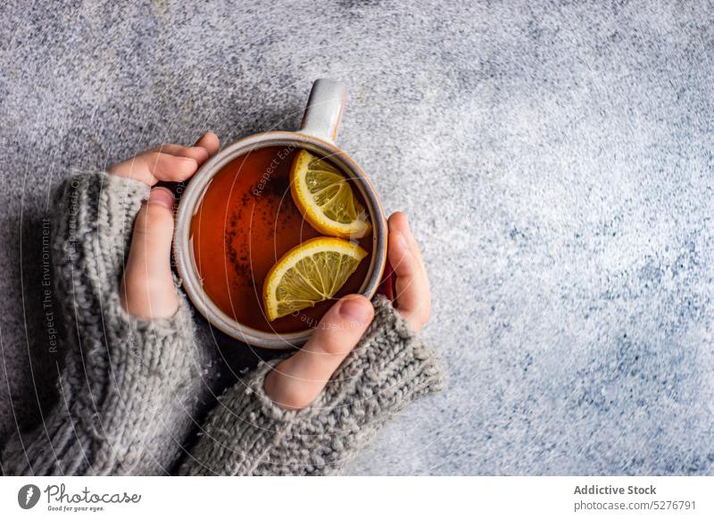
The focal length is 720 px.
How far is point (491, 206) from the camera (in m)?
0.367
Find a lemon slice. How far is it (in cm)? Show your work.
Position in the image: (309, 274)
Edge pixels: (263, 304), (356, 244)
Size in the image = sqrt((356 - 263)^2 + (304 - 244)^2) = 111 px
Real size: about 5.0 cm
Distance = focal length * real size / size in the image = 720 * 5.0 / 111 = 32.4 cm
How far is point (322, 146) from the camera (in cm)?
31.6
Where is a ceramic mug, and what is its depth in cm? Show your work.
Position in the image: (303, 138)
Edge pixels: (209, 320), (345, 89)
Size in the image = sqrt((345 - 209)^2 + (320 - 89)^2) = 268 px
Real size: about 12.0 cm
Distance = focal length * real size / size in the image = 720 * 12.0 / 268 = 32.2 cm
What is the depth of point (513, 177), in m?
0.368
